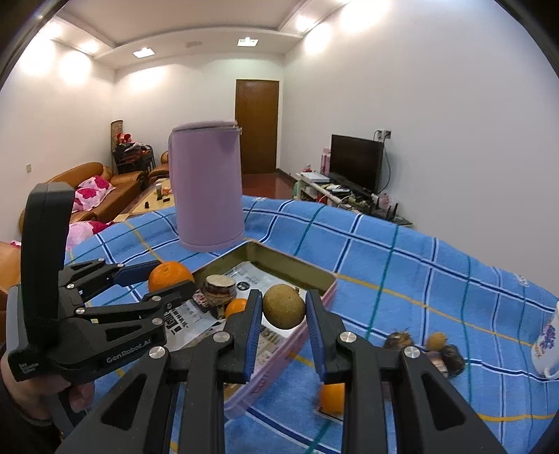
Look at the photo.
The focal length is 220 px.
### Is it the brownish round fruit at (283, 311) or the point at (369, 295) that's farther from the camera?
point at (369, 295)

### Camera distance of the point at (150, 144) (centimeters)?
329.6

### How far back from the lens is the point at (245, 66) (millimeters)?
3164

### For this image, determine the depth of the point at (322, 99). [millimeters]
2327

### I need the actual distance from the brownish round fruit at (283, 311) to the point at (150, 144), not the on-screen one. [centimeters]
451.8

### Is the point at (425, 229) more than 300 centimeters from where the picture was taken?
No

